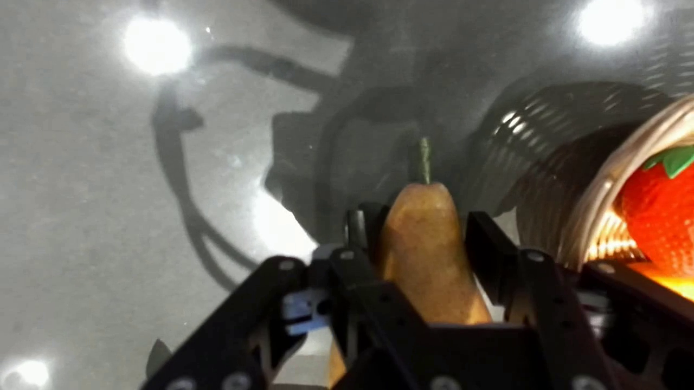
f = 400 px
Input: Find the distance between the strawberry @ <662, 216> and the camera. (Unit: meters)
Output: Around 0.14 m.
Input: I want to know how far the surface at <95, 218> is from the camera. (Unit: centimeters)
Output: It's roughly 18 cm from the lens.
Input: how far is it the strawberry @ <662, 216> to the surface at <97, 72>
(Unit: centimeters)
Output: It's about 22 cm.
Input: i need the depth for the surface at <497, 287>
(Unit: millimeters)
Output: Roughly 140 mm from the viewpoint.
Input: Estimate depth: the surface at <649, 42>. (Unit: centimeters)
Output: That's 16 cm.
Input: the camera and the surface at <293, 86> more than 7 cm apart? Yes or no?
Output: yes
